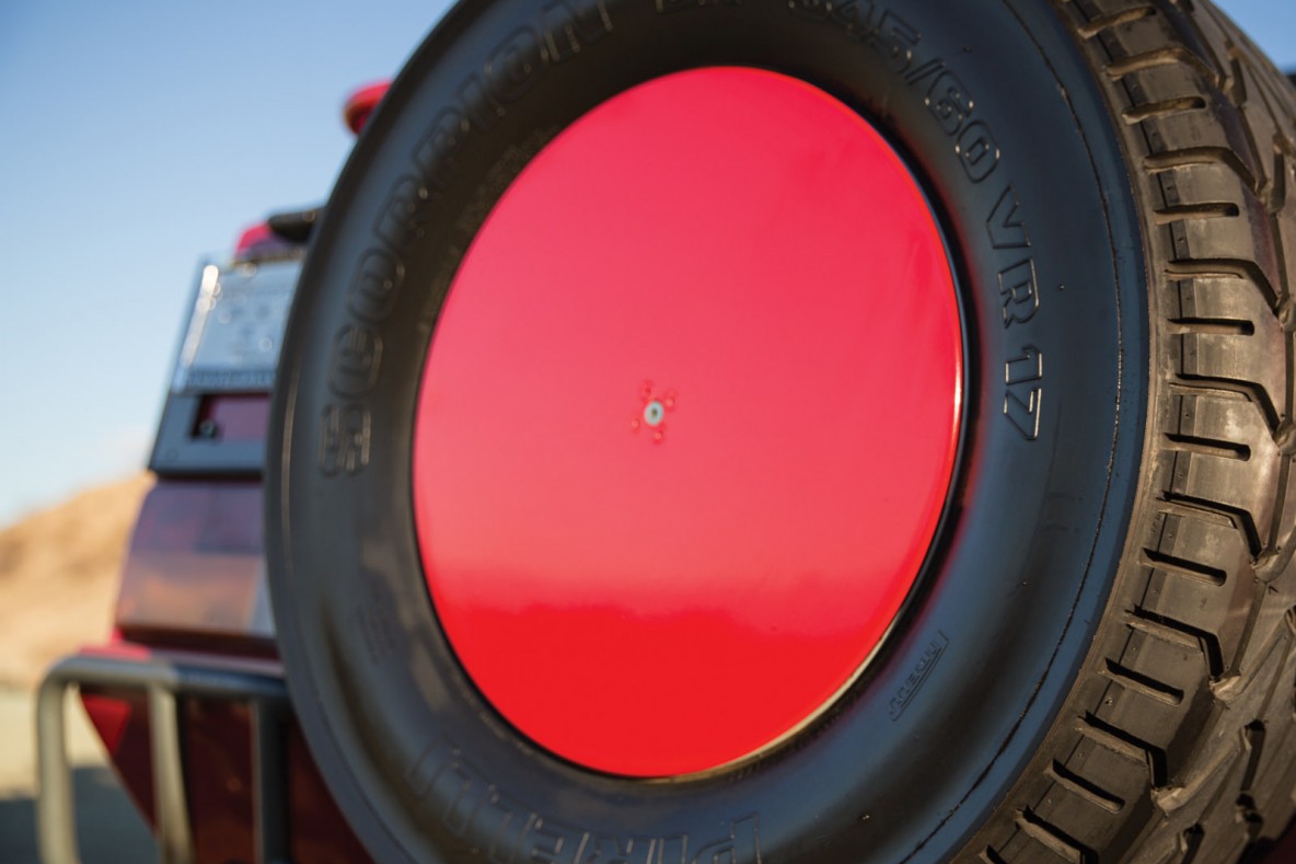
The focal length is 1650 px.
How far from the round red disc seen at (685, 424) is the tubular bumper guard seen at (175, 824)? Straight line: 64.4 cm.
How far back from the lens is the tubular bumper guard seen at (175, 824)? Roughly 139.0 cm.
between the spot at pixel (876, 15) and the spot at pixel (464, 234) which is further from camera The more distant is the spot at pixel (464, 234).
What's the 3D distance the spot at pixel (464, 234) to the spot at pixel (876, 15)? I'd say 38.0 cm.
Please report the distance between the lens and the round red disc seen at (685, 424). It's roughly 108.1 cm from the lens.
